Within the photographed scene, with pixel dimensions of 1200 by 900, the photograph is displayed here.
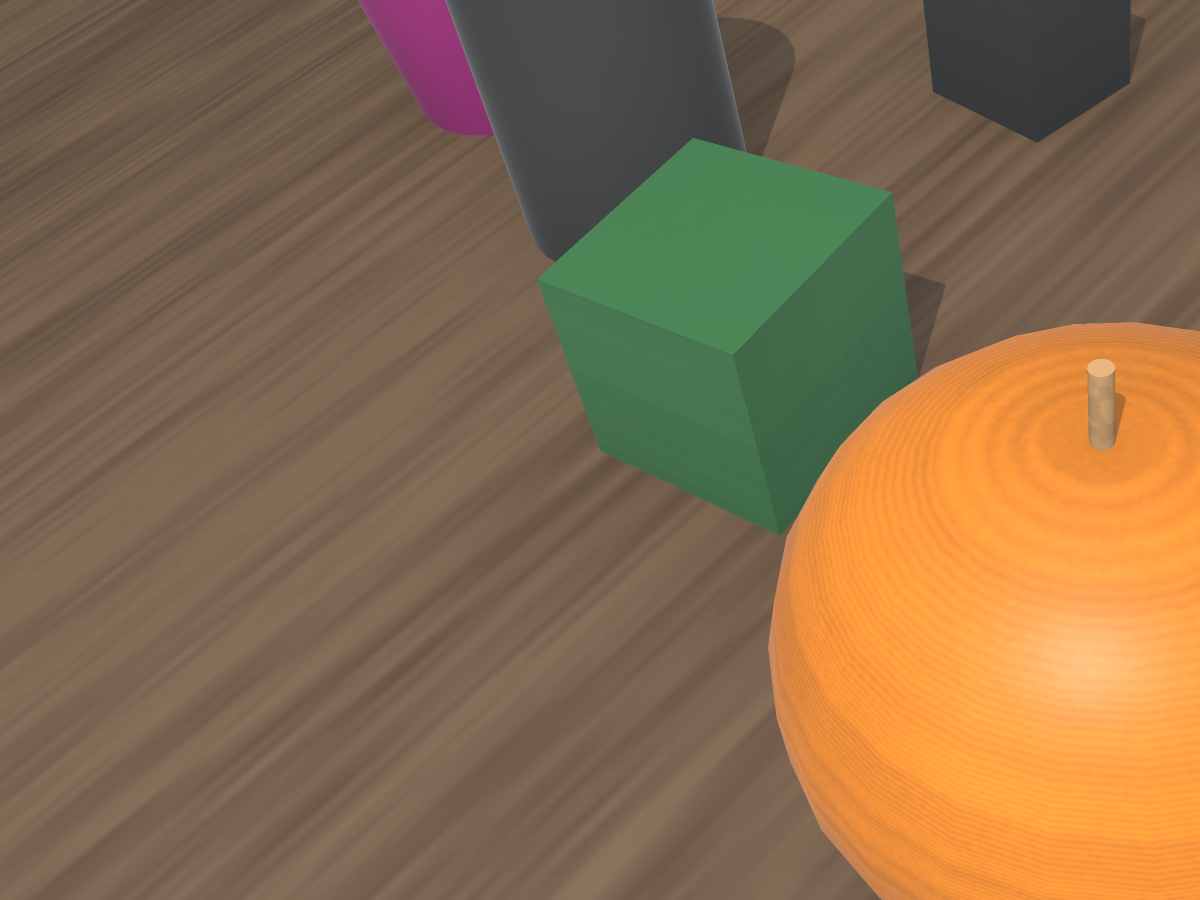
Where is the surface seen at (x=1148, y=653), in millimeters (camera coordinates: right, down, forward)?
(50, 19, 129)

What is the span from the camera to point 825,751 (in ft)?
0.496

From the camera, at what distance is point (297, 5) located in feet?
1.423

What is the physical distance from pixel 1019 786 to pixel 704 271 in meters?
0.112

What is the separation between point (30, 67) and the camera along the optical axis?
1.487 ft

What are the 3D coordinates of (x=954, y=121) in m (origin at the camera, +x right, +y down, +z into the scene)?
(0.077, -0.071, 0.306)

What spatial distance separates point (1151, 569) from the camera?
13.2cm

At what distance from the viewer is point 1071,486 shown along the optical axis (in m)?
0.138

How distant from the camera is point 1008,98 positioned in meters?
0.294

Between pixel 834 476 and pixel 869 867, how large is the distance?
1.71 inches

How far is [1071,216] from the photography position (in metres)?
0.275

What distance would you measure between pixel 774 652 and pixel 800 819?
46 mm

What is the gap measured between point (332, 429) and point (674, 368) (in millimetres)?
93

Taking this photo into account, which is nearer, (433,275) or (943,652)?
(943,652)

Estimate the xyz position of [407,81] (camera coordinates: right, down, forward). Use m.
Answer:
(-0.048, -0.092, 0.354)

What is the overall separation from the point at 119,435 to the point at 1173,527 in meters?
0.234

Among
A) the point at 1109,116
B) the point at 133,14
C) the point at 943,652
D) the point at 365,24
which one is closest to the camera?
the point at 943,652

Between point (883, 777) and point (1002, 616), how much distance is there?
22mm

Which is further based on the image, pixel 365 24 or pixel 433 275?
pixel 365 24

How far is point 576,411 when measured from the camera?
10.75 inches

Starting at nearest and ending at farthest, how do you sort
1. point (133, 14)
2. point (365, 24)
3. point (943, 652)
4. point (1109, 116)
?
point (943, 652)
point (1109, 116)
point (365, 24)
point (133, 14)

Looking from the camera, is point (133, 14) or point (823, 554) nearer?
point (823, 554)

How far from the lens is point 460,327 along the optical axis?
11.84 inches
